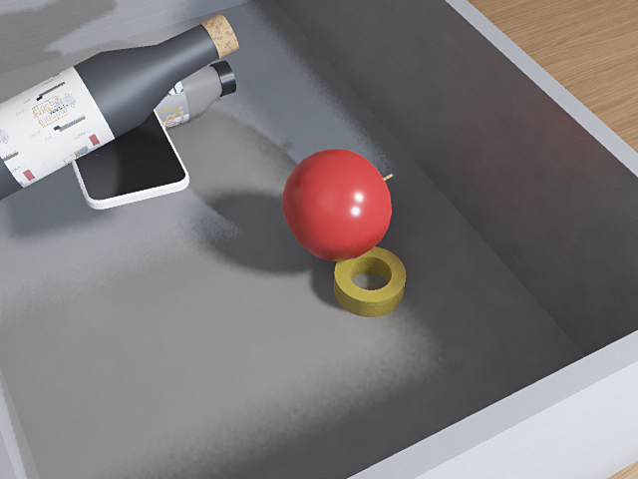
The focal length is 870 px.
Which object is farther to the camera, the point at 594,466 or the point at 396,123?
the point at 396,123

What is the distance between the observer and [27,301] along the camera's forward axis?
647 millimetres

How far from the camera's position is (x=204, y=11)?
885 mm

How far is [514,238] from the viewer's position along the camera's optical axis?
0.653 meters

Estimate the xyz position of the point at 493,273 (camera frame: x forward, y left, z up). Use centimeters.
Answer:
(67.4, -13.6, -2.7)

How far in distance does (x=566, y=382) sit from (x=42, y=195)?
47.2 centimetres

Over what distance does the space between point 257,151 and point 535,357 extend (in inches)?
11.68

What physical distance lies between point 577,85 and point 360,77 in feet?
0.702

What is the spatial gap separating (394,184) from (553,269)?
0.553 feet

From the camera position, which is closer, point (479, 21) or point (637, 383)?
point (637, 383)

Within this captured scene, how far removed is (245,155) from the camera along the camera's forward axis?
29.69 inches

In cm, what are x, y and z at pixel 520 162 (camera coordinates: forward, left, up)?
(61.1, -14.2, 5.4)

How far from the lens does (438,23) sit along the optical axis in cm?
64.2

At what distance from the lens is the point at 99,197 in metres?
0.614

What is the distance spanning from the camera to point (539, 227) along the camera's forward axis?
61.9 cm

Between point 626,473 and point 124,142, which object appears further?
point 124,142

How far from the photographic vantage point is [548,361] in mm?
622

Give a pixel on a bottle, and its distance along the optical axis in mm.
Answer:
[99, 101], 618 mm
